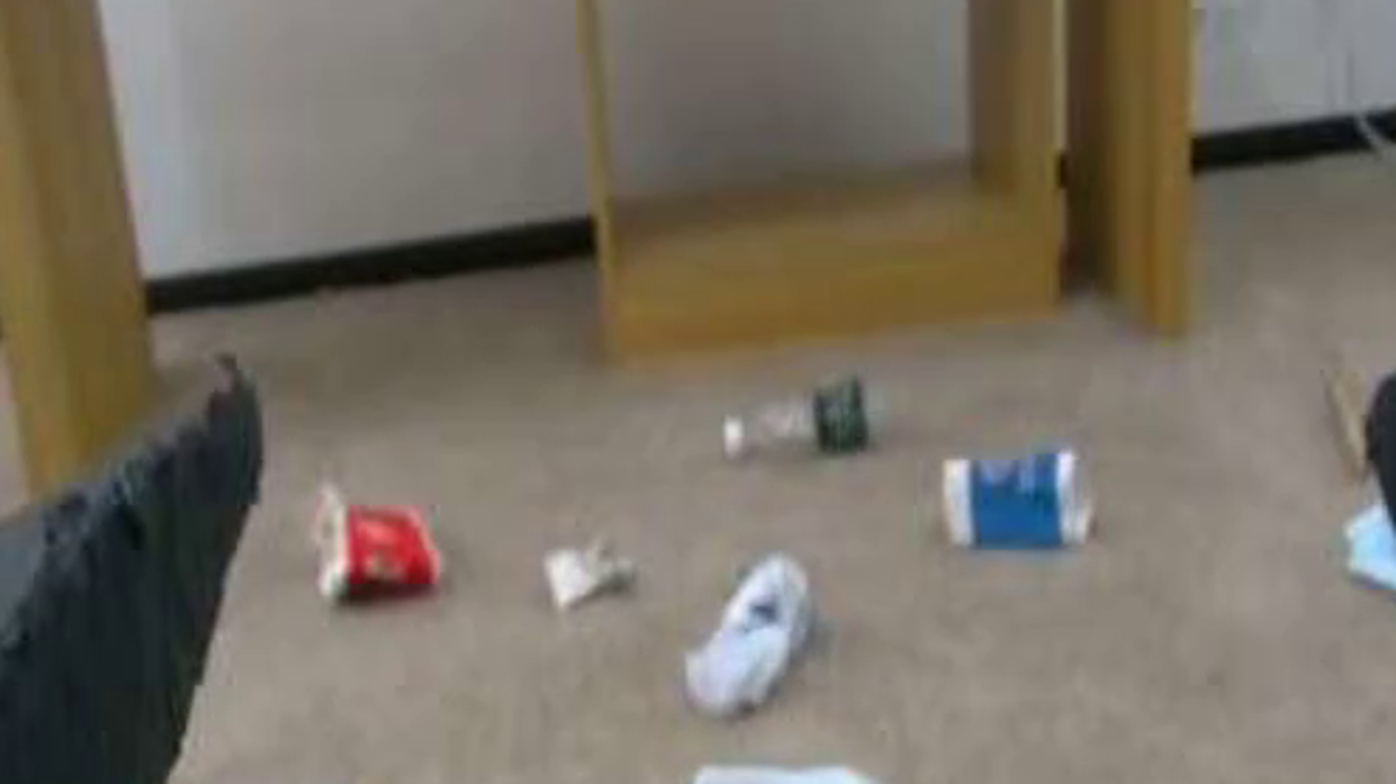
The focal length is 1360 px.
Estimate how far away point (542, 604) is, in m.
1.202
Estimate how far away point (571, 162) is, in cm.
211.4
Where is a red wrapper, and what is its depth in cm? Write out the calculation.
Location: (376, 554)
Edge pixels: (317, 547), (432, 538)
Size in the image = √((432 - 317)² + (547 - 538)²) = 115 px
Real size ≈ 10.6 cm
Distance = focal length · real size / size in the image = 1360 · 10.6 / 115 = 125.4 cm
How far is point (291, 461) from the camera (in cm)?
155.7
